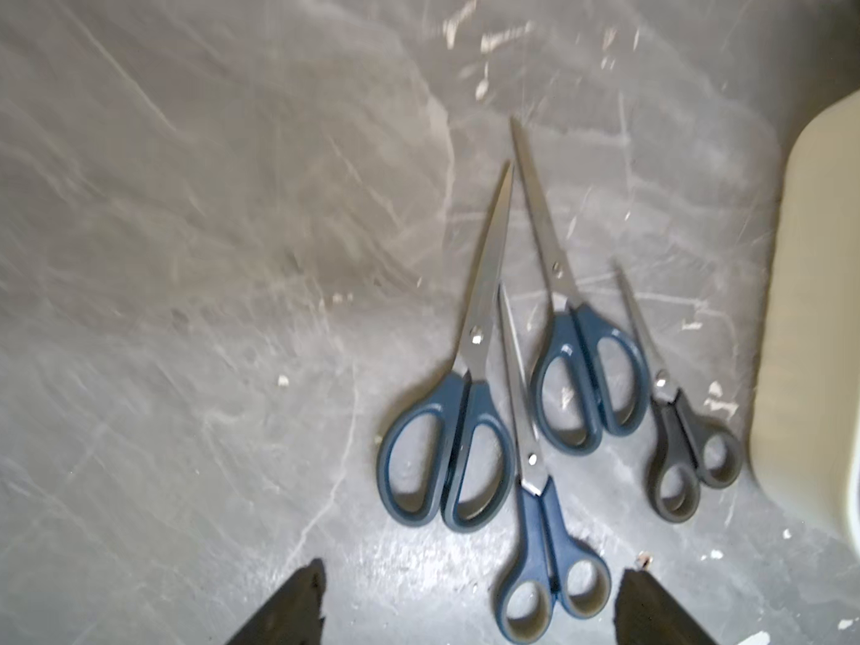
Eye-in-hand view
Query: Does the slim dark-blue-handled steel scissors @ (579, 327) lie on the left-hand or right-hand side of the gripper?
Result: right
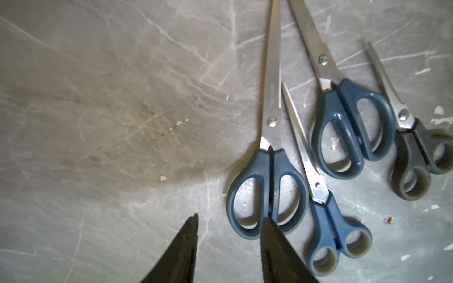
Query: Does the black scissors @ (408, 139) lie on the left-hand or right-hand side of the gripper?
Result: right
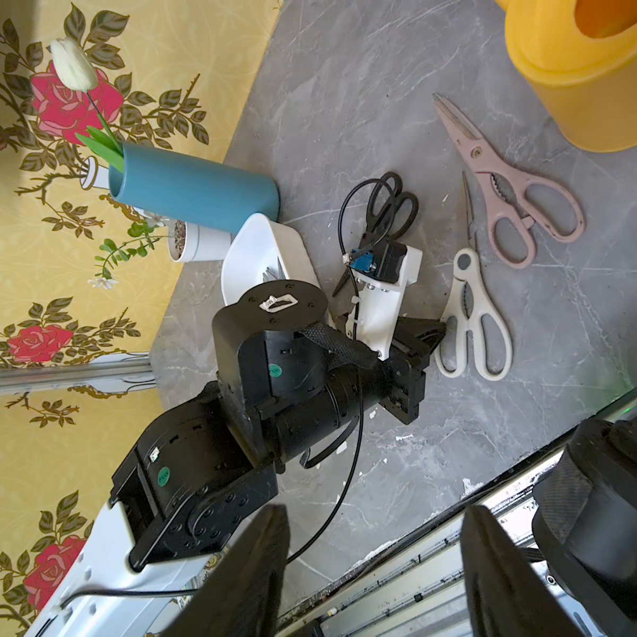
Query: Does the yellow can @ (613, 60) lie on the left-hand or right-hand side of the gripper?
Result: right
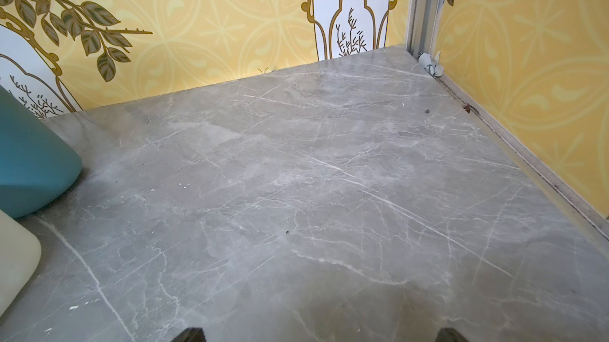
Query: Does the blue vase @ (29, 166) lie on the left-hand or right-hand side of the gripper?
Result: left
